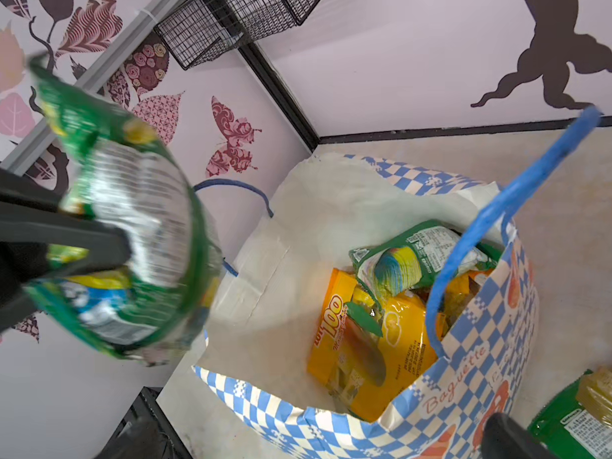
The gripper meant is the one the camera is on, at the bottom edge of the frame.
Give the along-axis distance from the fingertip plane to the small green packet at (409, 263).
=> Looking down the gripper's axis, the fingertips are behind the small green packet at (409, 263) by 24.9 centimeters.
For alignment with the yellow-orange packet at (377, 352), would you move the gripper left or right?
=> Relative to the gripper, the yellow-orange packet at (377, 352) is on the right.
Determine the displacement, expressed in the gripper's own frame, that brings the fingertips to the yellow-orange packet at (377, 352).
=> In the end effector's own frame, reaching the yellow-orange packet at (377, 352) takes a move of 6.3 centimeters right, 18.7 centimeters down and 23.2 centimeters forward.
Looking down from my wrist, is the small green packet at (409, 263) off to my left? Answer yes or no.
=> No
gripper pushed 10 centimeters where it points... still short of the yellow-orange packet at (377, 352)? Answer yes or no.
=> Yes
